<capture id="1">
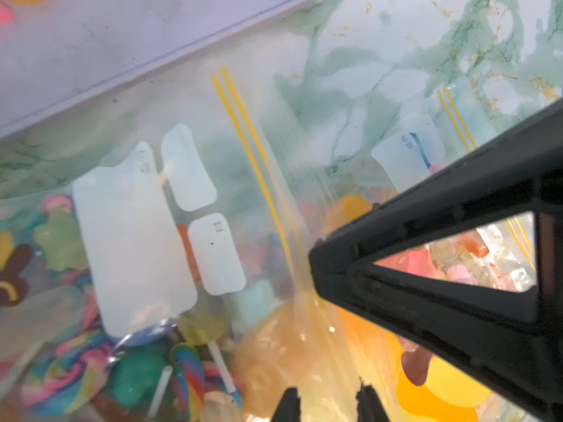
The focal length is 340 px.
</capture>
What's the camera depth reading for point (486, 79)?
Point (486, 79) sits about 22.7 cm away.
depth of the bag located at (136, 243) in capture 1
It's 13.0 cm away.
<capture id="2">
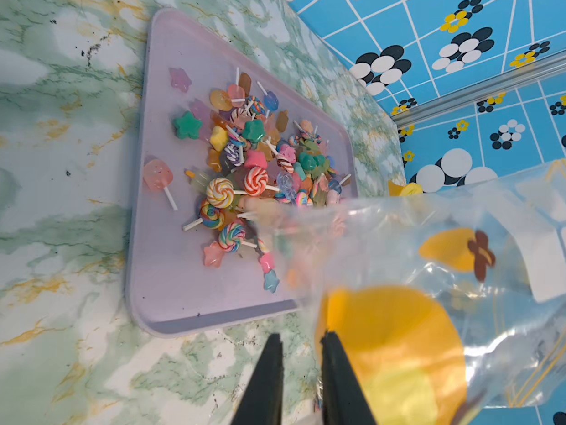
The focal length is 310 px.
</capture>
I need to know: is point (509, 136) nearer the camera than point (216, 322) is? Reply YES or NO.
NO
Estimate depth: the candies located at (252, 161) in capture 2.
Around 29.6 cm.
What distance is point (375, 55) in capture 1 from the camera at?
20.7 cm or so.
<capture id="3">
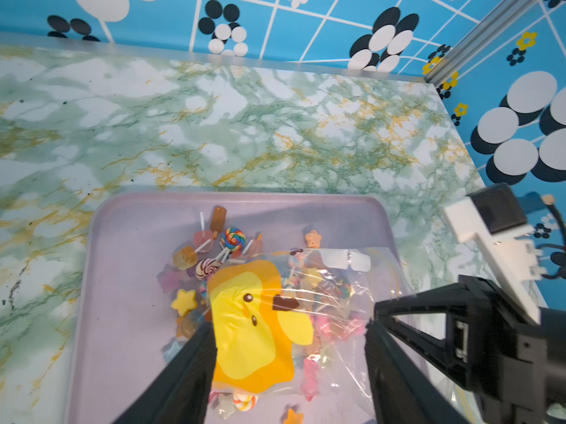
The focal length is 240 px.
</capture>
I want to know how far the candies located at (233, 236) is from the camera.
The candies located at (233, 236) sits about 28.7 cm away.
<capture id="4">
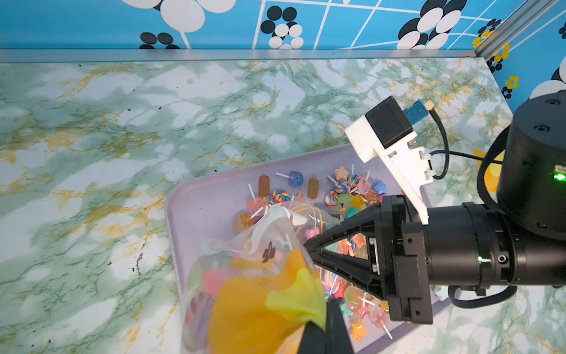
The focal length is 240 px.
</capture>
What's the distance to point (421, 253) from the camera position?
Roughly 14.5 cm.
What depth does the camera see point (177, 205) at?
It's 33.0 cm away.
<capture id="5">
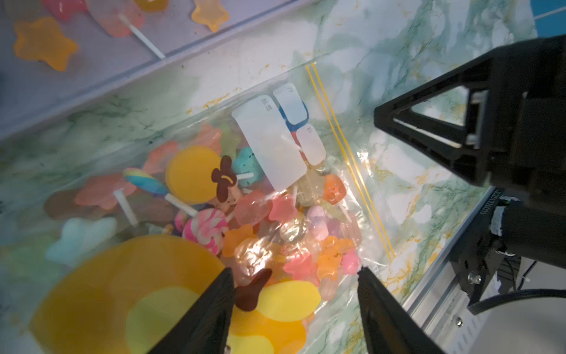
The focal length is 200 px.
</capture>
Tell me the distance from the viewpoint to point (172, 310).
The camera is 9.7 cm from point (172, 310).
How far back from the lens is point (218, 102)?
Roughly 13.2 cm from the viewpoint.
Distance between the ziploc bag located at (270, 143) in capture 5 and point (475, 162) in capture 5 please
Roughly 12.0 cm in a straight line.
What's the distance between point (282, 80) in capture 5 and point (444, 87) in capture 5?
10.4 cm
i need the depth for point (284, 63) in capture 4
Somewhere near 43.3 cm.
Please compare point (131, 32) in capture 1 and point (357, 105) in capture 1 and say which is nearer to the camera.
Point (131, 32) in capture 1, I think.
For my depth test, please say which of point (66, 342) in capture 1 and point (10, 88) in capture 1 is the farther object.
It's point (10, 88) in capture 1.
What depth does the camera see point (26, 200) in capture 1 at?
14.7 cm or so.
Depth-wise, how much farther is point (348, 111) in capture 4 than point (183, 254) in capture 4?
Point (348, 111) in capture 4 sits 11.5 cm further back.
